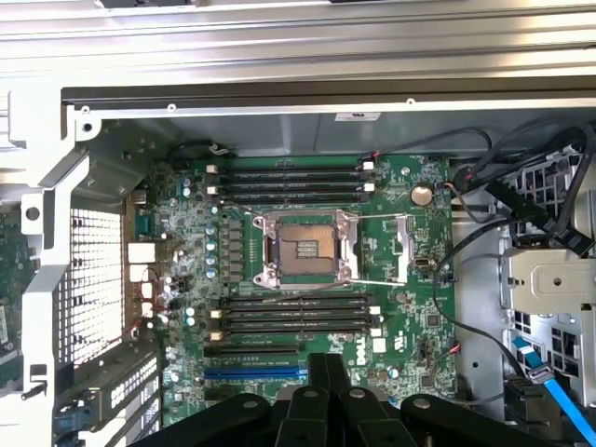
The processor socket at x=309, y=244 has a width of 8.7 centimetres.
